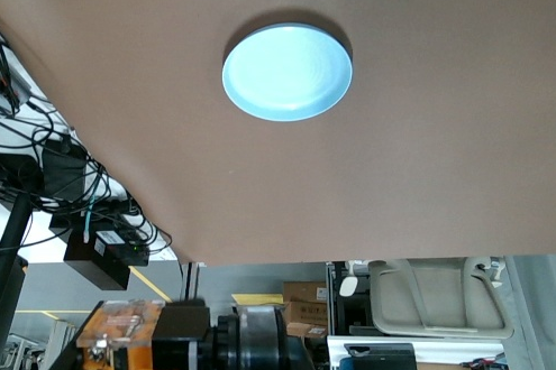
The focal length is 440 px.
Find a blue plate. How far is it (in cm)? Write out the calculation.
Position in the image: (290, 71)
Endpoints: (222, 72), (352, 72)
Size in pixels = 352 − 222 = 130 px
Real size ≈ 18.6 cm
Distance = focal length × real size ÷ size in pixels = 440 × 18.6 ÷ 130 = 63.0 cm
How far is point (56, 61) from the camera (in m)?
0.666
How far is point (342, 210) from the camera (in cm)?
98.3
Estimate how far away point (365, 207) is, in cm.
96.5
